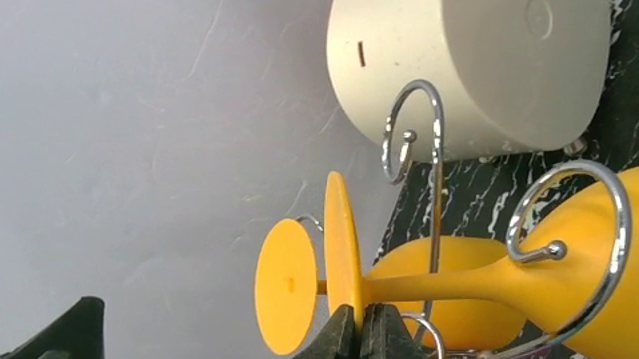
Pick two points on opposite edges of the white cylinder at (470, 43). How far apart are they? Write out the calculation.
Real size ≈ 28.3 cm
Endpoints: (327, 43), (608, 43)
Apparent size = 608 - 327 = 281 px
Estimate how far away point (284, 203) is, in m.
0.75
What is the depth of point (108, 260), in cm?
65.9
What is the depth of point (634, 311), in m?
0.16
